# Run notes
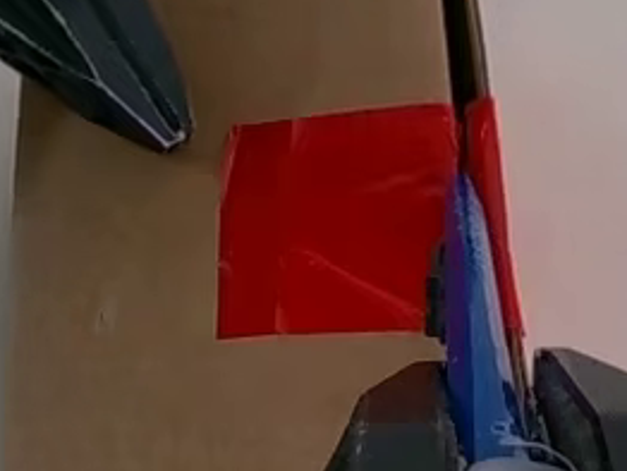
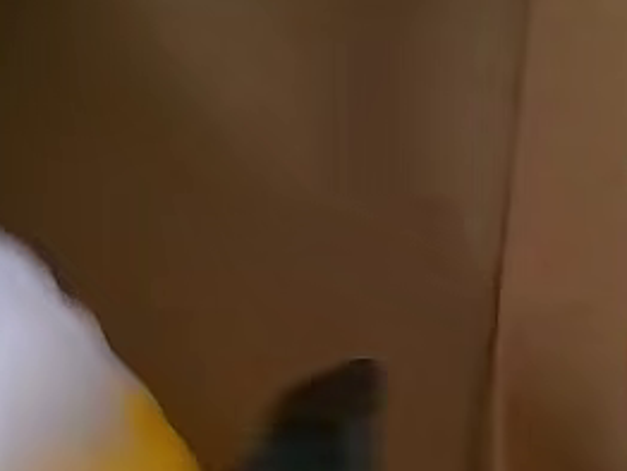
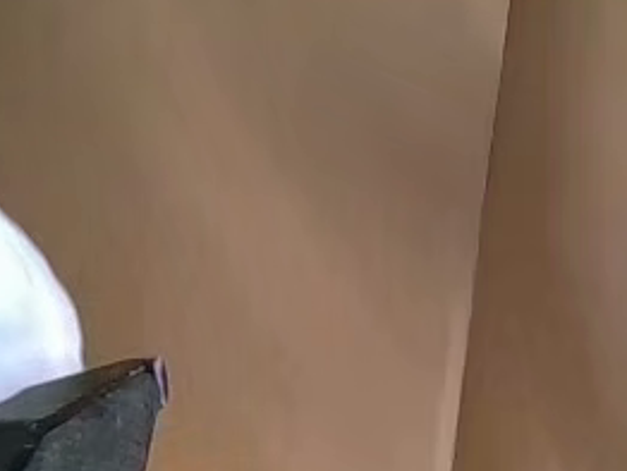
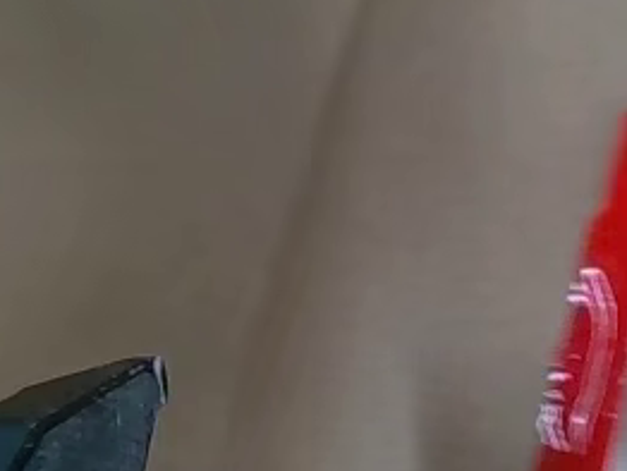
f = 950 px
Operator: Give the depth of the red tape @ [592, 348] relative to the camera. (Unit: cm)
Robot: ~11.8cm
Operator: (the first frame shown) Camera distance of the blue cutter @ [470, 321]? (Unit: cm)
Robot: ~9.4cm
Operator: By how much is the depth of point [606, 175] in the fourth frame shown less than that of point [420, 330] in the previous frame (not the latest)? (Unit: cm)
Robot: 3.8cm
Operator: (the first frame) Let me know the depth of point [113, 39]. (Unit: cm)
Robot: ~17.8cm
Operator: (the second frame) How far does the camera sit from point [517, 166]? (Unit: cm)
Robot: ~12.9cm
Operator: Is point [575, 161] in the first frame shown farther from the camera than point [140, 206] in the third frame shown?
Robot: Yes
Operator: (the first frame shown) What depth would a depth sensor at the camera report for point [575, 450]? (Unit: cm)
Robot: ~7.6cm
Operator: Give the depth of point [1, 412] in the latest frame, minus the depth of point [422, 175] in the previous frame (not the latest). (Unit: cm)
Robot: -8.5cm
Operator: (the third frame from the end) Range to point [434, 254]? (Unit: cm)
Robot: ~13.2cm
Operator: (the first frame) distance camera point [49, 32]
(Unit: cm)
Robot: ~17.5cm
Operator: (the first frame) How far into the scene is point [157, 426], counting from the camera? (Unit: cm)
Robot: ~16.7cm
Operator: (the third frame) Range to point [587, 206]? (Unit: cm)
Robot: ~15.6cm
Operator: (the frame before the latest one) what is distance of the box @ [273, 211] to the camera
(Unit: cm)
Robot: ~16.7cm
